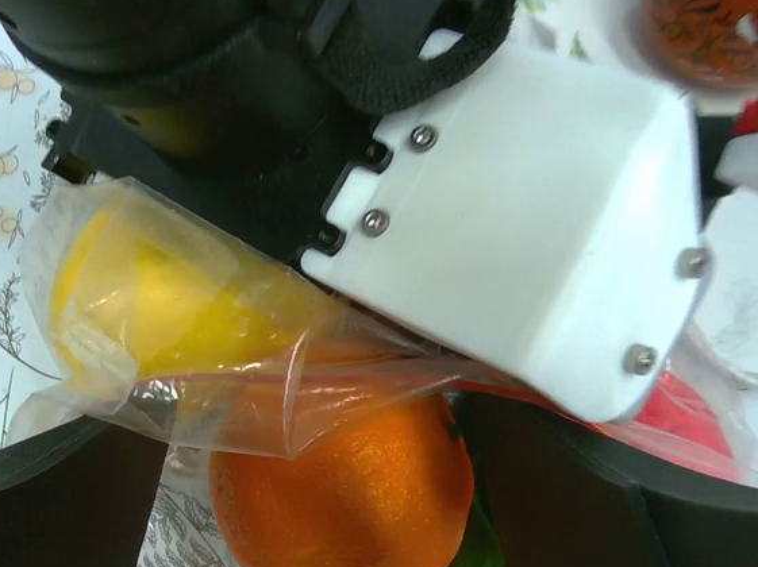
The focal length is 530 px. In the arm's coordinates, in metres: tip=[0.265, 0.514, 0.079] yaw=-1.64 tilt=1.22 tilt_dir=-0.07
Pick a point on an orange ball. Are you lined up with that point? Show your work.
Orange ball: at (339, 519)
Spot straight below the gripper: (321, 390)
Gap right in the picture ≈ 0.004 m
Gap up in the picture ≈ -0.034 m
Picture right, in the arm's axes = (cos(yaw), sin(yaw)) = (cos(-1.64), sin(-1.64)) = (-0.069, -0.998)
Picture up, in the arm's axes = (-sin(yaw), cos(yaw)) = (0.998, -0.069)
Move = gap right · picture right + gap up · picture up = 0.004 · (-0.069, -0.998) + (-0.034) · (0.998, -0.069) = (-0.034, -0.002) m
New position = tip + move = (0.265, 0.514) + (-0.034, -0.002) = (0.231, 0.512) m
Distance to move = √((-0.034)² + (-0.002)²) = 0.034 m
Lined up (within 0.02 m)? 0.034 ≥ 0.02, so no
